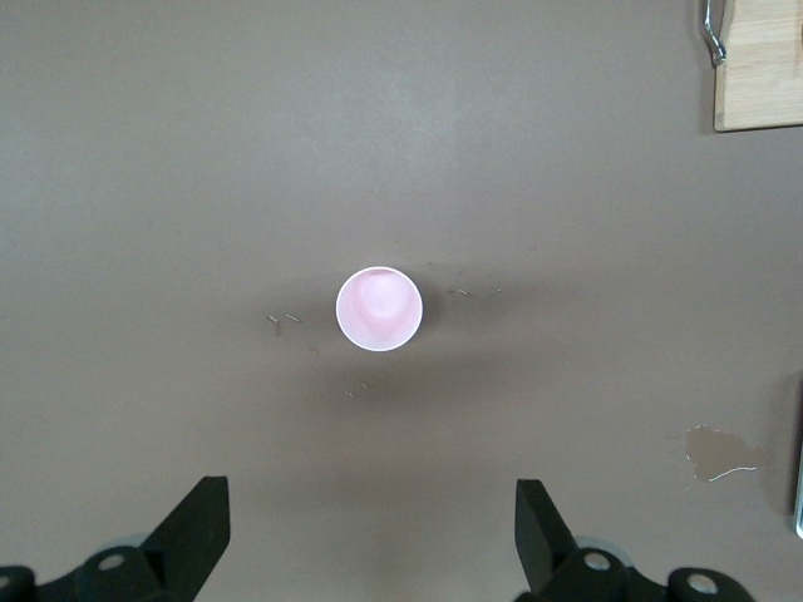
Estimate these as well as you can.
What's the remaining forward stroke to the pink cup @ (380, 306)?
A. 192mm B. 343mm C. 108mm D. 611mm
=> B
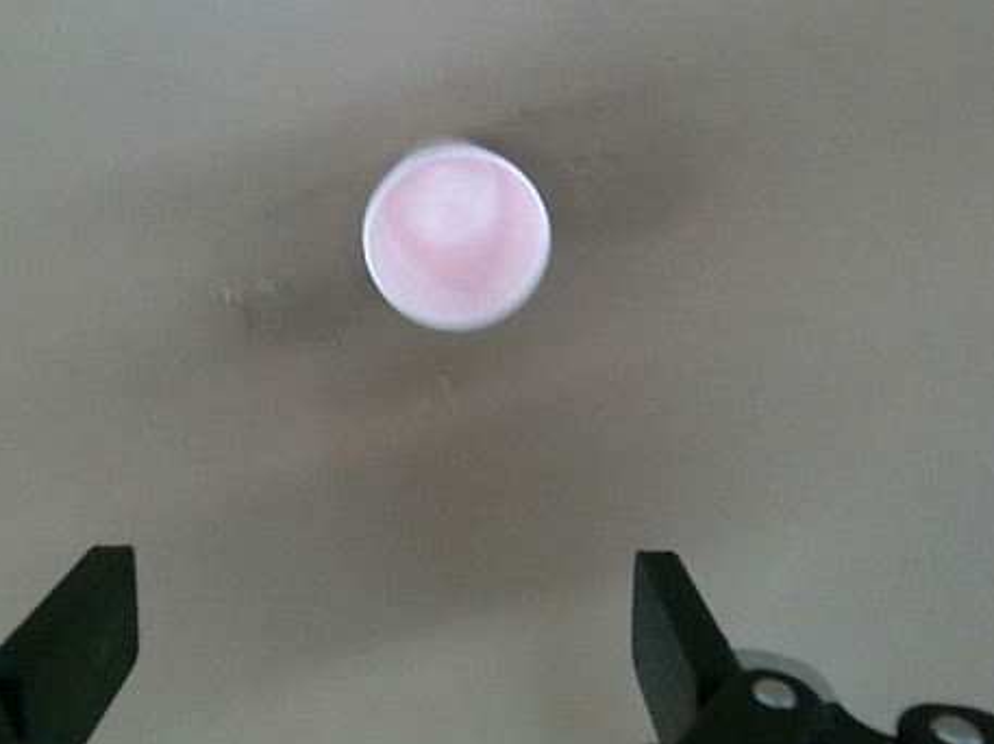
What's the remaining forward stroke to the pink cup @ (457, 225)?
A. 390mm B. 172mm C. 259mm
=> C
